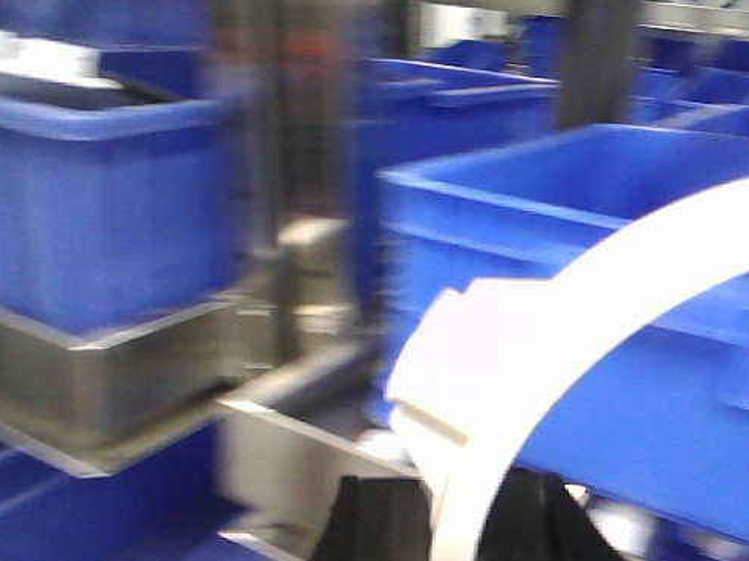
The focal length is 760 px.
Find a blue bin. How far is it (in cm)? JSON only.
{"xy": [94, 226], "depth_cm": 52.0}
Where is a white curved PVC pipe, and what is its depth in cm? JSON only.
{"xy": [496, 350], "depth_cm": 11.5}
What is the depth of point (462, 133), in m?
0.899
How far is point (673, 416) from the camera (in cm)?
42.3
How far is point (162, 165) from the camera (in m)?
0.566
